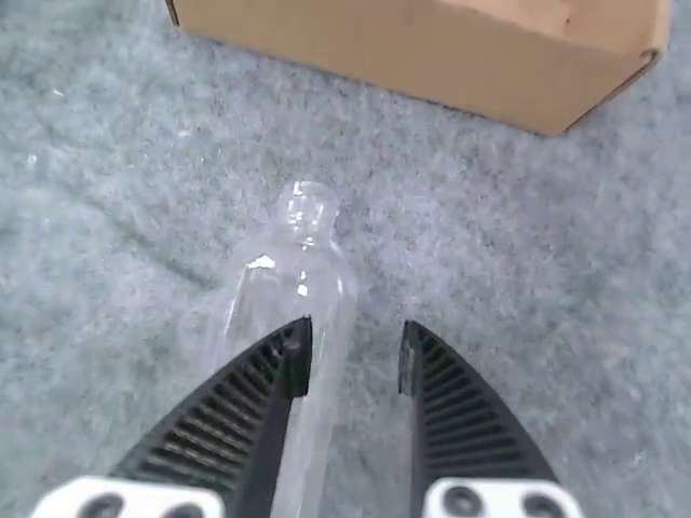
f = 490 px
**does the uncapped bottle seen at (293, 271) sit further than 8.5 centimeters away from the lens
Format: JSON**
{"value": true}

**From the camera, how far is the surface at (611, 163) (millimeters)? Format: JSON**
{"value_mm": 189}

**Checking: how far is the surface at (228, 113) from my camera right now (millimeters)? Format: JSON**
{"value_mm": 175}

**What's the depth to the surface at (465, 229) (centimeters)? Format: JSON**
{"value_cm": 17.8}

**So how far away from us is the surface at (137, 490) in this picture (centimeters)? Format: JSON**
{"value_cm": 7.6}

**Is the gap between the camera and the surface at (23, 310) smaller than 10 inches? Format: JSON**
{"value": true}

